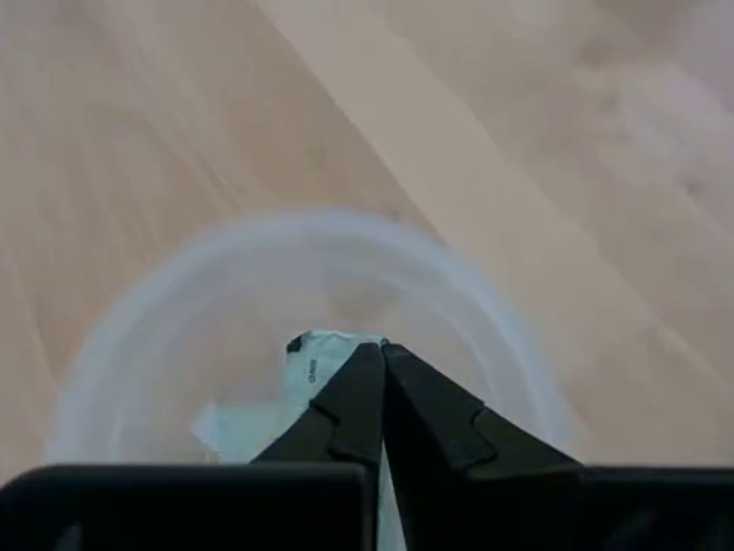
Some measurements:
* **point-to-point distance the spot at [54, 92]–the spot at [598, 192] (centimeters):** 23.7
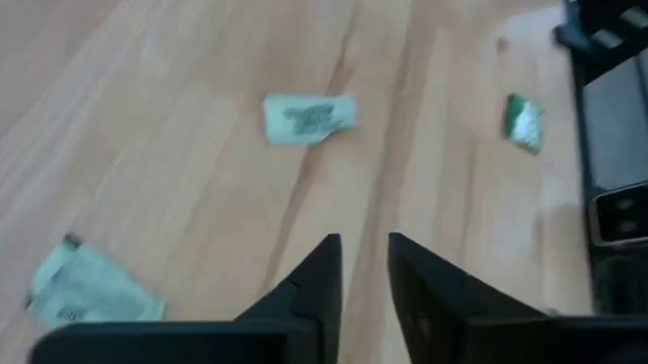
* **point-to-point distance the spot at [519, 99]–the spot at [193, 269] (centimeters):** 30.1
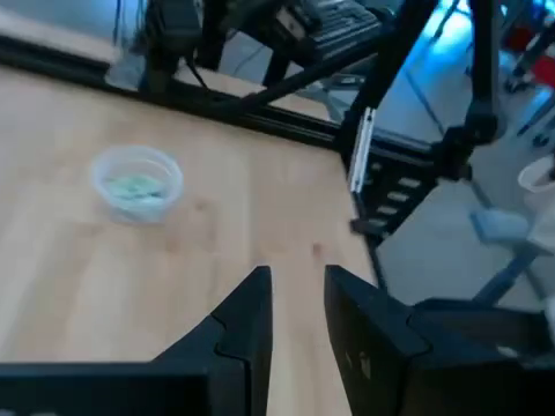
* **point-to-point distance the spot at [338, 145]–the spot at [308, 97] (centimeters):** 15.9
